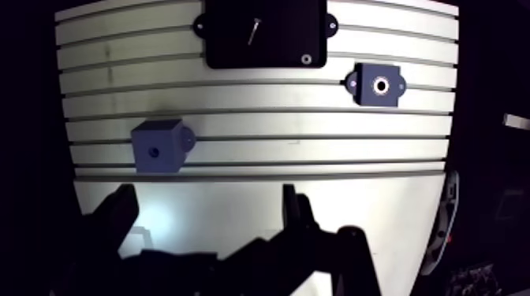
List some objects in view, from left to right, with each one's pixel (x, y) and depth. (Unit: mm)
- gray block with hole: [159, 146]; 469 mm
- silver screw: [306, 59]; 489 mm
- gray block with hole: [370, 84]; 486 mm
- metal ring: [380, 84]; 492 mm

